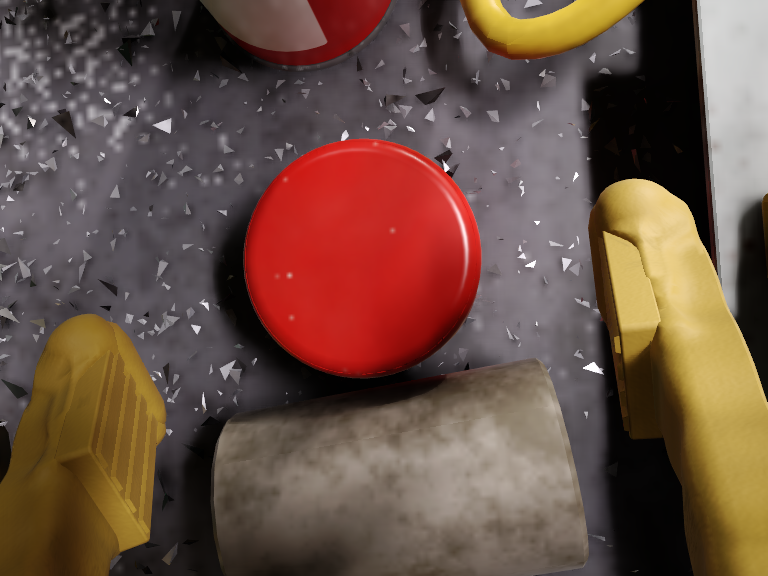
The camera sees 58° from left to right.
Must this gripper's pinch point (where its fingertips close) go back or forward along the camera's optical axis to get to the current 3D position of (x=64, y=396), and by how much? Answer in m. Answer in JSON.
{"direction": "back", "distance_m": 0.020}

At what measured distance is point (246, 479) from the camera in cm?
17.4

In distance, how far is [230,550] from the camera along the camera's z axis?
17.0cm

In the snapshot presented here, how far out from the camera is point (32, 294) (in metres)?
0.238

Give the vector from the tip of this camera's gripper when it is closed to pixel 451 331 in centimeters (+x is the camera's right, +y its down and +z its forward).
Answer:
(2.2, 0.6, 4.3)

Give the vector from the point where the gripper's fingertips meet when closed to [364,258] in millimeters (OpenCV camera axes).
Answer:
(-1, -13, 44)

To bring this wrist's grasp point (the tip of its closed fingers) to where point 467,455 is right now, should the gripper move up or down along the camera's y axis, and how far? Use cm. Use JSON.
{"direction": "down", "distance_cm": 3.5}

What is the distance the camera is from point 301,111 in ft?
0.755

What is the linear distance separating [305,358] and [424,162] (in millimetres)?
60

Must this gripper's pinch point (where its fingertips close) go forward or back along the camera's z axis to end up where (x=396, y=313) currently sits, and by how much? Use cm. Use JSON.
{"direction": "forward", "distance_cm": 4.2}

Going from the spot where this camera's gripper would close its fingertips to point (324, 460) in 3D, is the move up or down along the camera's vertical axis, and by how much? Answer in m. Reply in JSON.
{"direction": "down", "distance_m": 0.038}

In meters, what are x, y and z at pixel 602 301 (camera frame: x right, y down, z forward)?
(0.040, 0.002, 0.127)

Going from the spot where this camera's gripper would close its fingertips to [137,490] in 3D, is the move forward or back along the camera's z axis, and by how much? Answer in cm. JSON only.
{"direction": "back", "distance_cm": 2.2}

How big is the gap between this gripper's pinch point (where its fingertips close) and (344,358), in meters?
0.046

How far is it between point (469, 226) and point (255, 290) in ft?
0.192

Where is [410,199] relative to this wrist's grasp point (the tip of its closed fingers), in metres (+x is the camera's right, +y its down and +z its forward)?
(0.011, -0.028, 0.043)

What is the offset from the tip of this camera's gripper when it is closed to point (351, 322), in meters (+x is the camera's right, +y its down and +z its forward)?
(-0.004, 0.004, 0.044)

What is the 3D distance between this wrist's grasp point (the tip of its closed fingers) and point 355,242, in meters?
0.048

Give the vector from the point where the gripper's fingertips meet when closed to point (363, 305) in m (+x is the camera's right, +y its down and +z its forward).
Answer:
(-0.001, 0.000, 0.044)

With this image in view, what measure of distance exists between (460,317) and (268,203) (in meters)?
0.059
